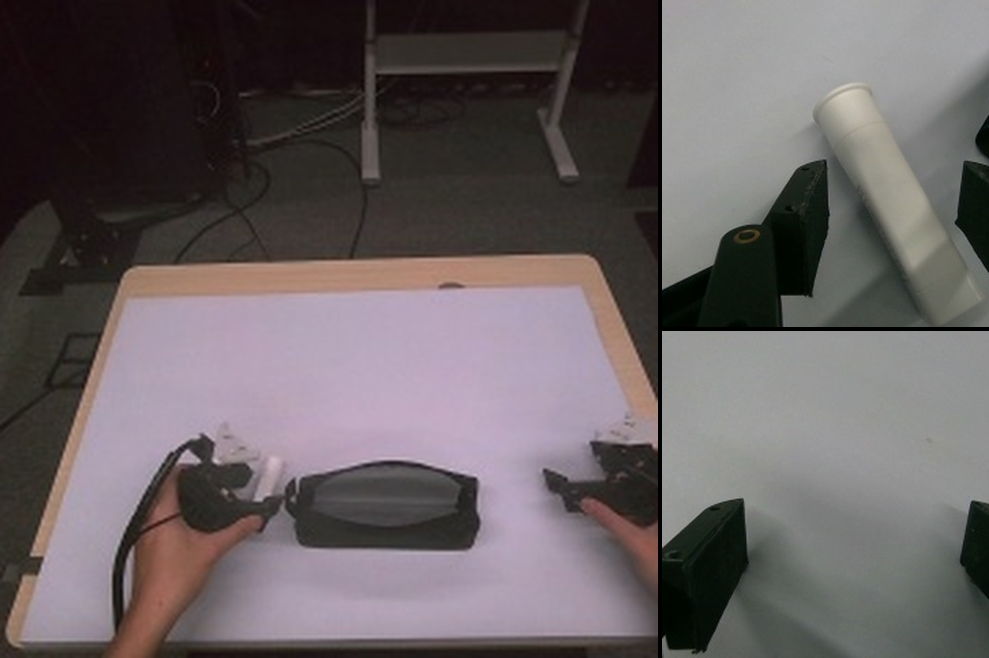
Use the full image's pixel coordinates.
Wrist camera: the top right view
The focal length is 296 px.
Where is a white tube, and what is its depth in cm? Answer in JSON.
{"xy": [897, 204], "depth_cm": 10.2}
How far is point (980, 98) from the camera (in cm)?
14.1
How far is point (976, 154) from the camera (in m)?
0.13
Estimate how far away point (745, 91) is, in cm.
14.3
